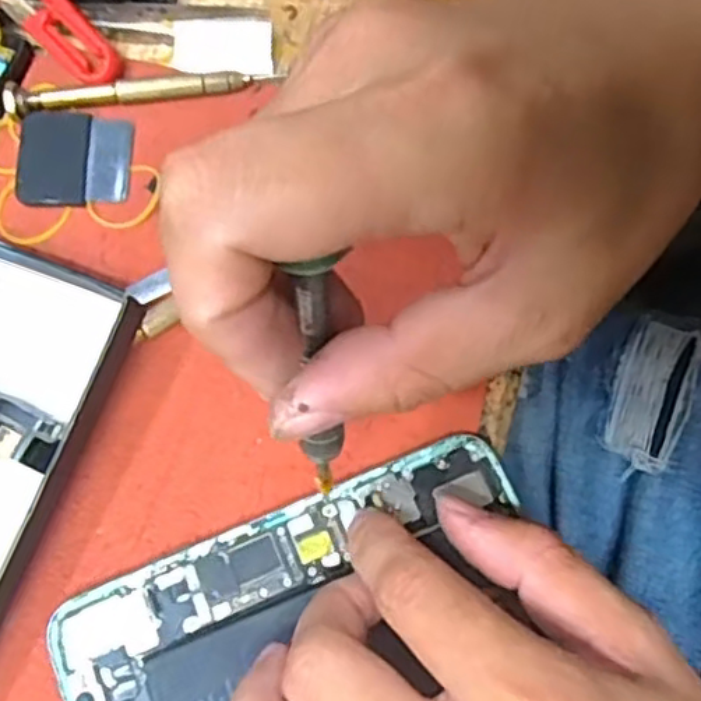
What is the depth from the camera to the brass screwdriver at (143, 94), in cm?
31.8
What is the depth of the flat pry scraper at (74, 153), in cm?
31.2
